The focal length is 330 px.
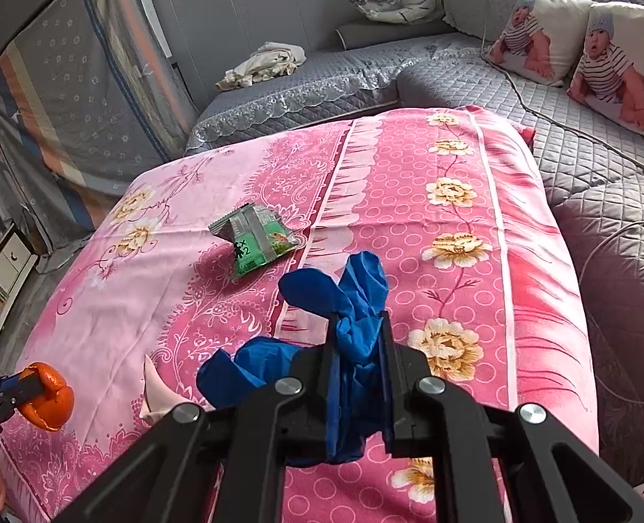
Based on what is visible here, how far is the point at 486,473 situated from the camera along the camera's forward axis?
0.05 m

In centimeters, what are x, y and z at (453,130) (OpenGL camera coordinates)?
(17.2, 17.3, -38.9)

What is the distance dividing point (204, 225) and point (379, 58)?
1.40m

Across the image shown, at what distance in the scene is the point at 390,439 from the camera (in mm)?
66

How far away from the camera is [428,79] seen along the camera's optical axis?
0.95 meters

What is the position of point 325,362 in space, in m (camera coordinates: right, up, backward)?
(0.001, -0.029, -0.092)

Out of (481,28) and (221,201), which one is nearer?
(221,201)

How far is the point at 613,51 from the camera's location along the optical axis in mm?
476

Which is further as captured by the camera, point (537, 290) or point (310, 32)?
point (310, 32)

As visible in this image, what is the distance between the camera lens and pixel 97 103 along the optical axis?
1.52 m

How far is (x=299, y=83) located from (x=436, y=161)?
46.01 inches

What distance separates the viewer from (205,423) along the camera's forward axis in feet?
0.23

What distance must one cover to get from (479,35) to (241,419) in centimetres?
195.0

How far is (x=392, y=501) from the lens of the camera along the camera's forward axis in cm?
14.5

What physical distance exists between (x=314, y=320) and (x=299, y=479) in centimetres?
12.6

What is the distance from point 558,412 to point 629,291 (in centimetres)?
31.4

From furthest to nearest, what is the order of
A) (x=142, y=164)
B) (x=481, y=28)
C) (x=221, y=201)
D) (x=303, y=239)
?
(x=142, y=164) → (x=481, y=28) → (x=221, y=201) → (x=303, y=239)

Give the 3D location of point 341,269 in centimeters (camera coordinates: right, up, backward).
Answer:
(1.7, -0.7, -28.9)

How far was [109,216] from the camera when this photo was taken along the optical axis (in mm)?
590

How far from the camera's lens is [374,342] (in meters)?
0.11

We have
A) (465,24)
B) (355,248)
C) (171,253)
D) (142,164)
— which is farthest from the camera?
(142,164)

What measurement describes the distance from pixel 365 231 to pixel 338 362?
0.22 m
